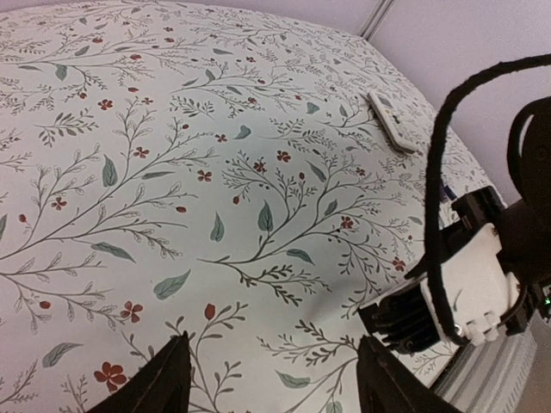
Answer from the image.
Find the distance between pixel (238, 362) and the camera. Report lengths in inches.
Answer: roughly 7.0 in
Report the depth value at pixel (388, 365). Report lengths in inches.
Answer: roughly 2.8 in
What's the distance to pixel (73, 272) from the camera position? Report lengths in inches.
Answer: roughly 6.6 in
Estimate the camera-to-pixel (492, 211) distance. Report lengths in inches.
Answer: roughly 6.9 in
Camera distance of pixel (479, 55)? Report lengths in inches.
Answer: roughly 21.4 in
